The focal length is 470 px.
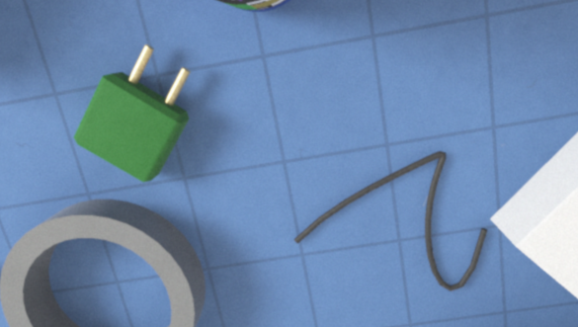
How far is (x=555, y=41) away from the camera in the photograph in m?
0.218

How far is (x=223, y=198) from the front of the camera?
0.814 ft

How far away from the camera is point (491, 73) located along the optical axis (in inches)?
8.79

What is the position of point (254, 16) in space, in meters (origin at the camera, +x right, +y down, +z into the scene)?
(-0.016, -0.068, 0.225)

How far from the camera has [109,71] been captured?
23.6cm

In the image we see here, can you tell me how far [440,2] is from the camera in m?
0.217

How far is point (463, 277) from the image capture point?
0.247 metres

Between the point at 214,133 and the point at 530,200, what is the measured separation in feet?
0.516

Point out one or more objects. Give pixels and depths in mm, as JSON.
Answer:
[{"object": "plug", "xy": [133, 122], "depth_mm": 223}]

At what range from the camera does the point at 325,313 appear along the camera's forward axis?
261mm

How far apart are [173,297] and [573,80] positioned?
222 millimetres

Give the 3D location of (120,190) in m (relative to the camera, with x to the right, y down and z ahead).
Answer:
(-0.088, 0.014, 0.251)

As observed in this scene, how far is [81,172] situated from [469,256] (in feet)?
0.685

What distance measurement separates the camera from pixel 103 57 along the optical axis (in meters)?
0.234
